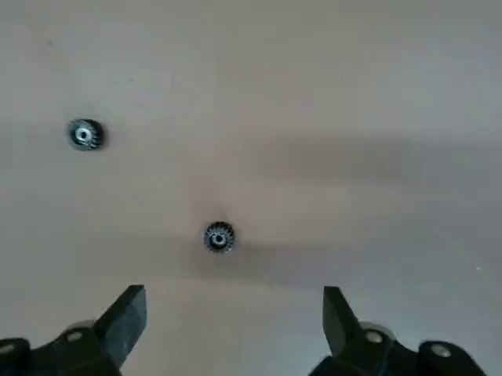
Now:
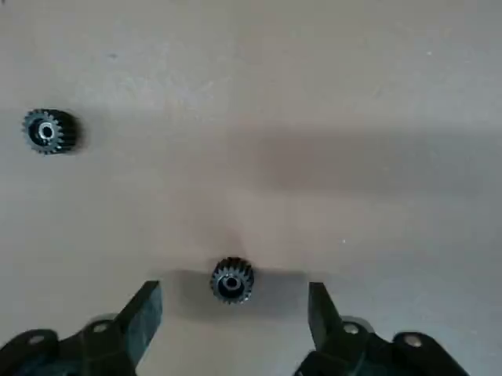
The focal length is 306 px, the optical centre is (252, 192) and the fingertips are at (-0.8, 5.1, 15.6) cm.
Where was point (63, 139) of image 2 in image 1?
[96, 140]
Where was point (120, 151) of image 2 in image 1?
[136, 149]
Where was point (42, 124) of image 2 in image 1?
[80, 130]
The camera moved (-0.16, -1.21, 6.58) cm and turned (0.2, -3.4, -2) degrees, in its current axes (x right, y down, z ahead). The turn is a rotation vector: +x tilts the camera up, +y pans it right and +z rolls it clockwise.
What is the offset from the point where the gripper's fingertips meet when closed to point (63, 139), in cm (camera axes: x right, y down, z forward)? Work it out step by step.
Match in image 1: (96, 140)
Lens distortion: small
With the camera's turn undone = (96, 140) rotated by (-0.2, 3.4, 2) degrees = (120, 138)
Disparity in x = 120 − 63 = 57 px
Pixels from centre = 120 − 252 = -132 px
Depth = (focal length × move right − pixels from centre × move ahead) / disparity = (306 × (-0.16) − (-132) × 6.58) / 57 = (-48.96 − (-868.56)) / 57 = 819.6 / 57 = 14.4 cm
Right of the camera = (x − centre x) × depth / focal length = (63 − 252) × 14.4 / 306 = -8.9 cm
Down from the camera = (y − centre y) × depth / focal length = (139 − 192) × 14.4 / 306 = -2.5 cm
Offset = (right, down, depth) − fingertips = (-8.9, -2.5, 14.4) − (-0.8, 5.1, 15.6) = (-8.1, -7.6, -1.2) cm
Is that point where the fingertips would close? no
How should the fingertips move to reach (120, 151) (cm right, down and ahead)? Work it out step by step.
Match in image 1: (136, 149)
Lens distortion: small
With the camera's turn undone = (136, 149) rotated by (-0.2, 3.4, 2) degrees = (158, 147)
Disparity in x = 158 − 120 = 38 px
Pixels from centre = 158 − 252 = -94 px
Depth = (focal length × move right − pixels from centre × move ahead) / disparity = (306 × (-0.16) − (-94) × 6.58) / 38 = (-48.96 − (-618.52)) / 38 = 569.56 / 38 = 15.0 cm
Right of the camera = (x − centre x) × depth / focal length = (120 − 252) × 15.0 / 306 = -6.5 cm
Down from the camera = (y − centre y) × depth / focal length = (151 − 192) × 15.0 / 306 = -2.0 cm
Offset = (right, down, depth) − fingertips = (-6.5, -2.0, 15.0) − (-0.8, 5.1, 15.6) = (-5.7, -7.1, -0.6) cm
Is that point where the fingertips would close? no
